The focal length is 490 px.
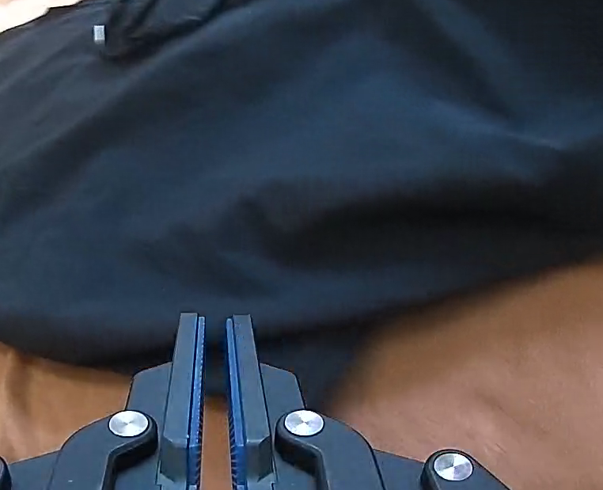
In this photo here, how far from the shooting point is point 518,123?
202mm

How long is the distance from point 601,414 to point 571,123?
4.61 inches

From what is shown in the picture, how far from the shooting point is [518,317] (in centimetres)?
18.5

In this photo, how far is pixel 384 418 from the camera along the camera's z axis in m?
0.183

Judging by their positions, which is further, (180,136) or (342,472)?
(180,136)

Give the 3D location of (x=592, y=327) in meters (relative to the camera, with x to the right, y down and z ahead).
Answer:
(0.116, 0.034, 0.174)

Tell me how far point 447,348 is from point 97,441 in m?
0.146

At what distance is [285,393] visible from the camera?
0.095 meters

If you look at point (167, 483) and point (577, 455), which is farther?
point (577, 455)

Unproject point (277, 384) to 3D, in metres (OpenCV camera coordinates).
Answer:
(-0.004, 0.028, 0.098)

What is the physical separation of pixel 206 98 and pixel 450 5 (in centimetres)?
14.3

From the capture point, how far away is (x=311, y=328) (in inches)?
7.90

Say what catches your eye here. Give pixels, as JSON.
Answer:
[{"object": "black pants", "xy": [377, 144]}]

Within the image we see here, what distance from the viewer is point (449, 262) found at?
195 millimetres

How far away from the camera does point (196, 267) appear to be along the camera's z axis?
22.4 cm

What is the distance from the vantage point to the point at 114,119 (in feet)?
0.902

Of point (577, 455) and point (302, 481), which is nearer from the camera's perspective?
point (302, 481)

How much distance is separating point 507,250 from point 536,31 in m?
0.115
